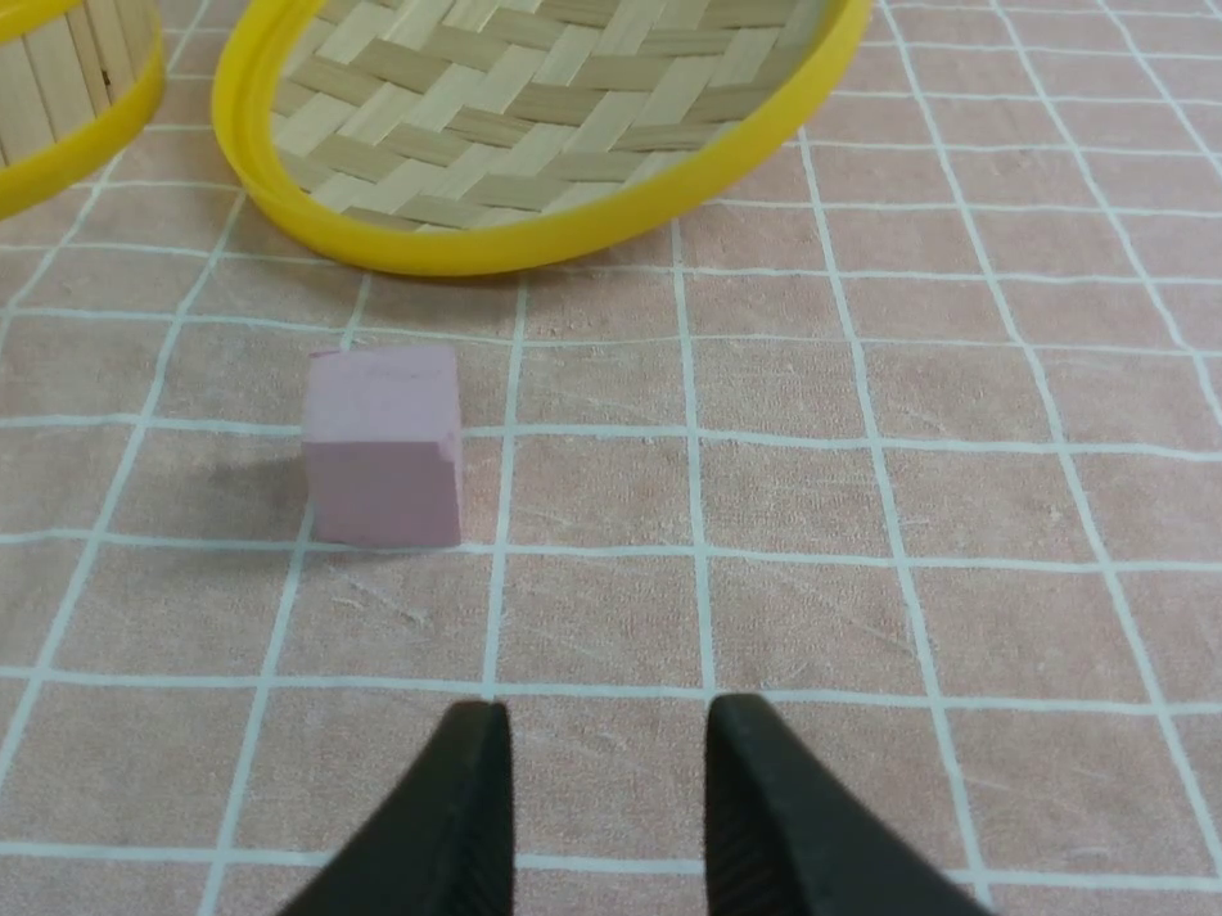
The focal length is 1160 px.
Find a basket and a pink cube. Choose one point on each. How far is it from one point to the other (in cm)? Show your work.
Basket: at (468, 136), depth ≈ 40.1 cm
Pink cube: at (383, 393), depth ≈ 26.9 cm
Offset across the image ≈ 9.9 cm
Depth offset = 40.1 − 26.9 = 13.2 cm
Distance = √(offset across the image² + depth offset²) = √(9.9² + 13.2²) = 16.5 cm
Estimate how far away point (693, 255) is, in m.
0.373
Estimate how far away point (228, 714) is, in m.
0.250
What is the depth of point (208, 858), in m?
0.227
